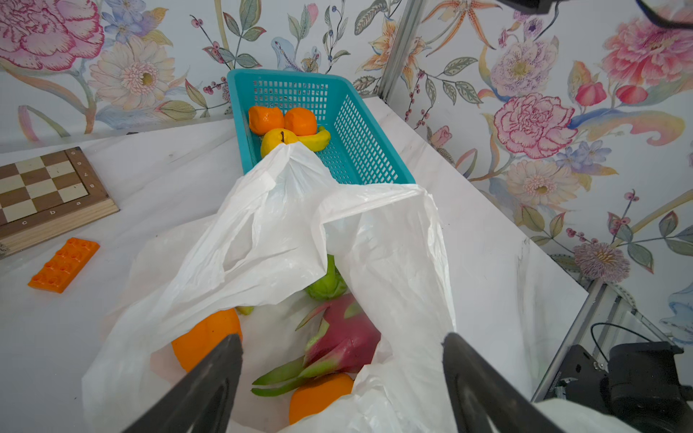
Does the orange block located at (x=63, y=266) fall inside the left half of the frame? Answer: yes
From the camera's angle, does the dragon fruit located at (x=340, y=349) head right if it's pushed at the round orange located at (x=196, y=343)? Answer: no
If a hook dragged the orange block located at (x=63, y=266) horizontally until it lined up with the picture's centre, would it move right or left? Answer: right
